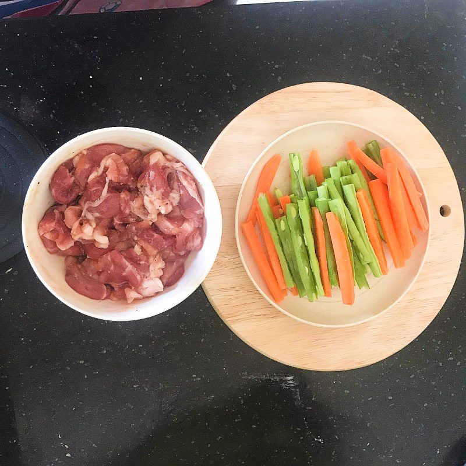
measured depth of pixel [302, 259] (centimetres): 63.1
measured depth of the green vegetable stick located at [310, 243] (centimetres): 62.8
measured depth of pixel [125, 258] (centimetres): 57.6
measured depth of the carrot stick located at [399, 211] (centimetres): 63.3
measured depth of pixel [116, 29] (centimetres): 67.9
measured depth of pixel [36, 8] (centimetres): 66.9
